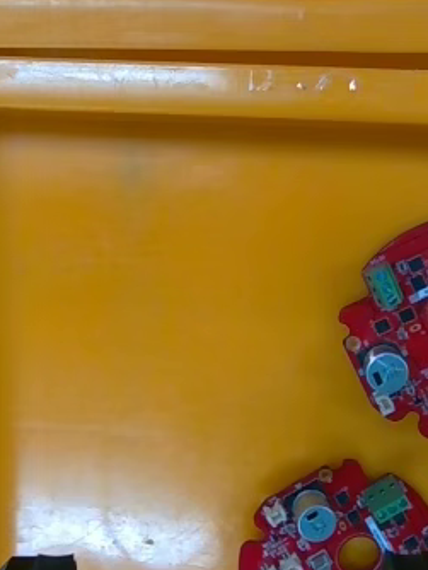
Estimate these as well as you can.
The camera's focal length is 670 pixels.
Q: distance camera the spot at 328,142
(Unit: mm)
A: 259 millimetres
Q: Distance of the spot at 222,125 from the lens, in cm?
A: 26.0 centimetres
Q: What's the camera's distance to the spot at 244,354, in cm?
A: 28.4 centimetres
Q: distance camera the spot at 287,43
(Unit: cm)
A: 19.0 centimetres
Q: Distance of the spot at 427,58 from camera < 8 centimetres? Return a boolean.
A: False
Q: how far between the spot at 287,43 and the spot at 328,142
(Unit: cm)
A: 7.4 centimetres
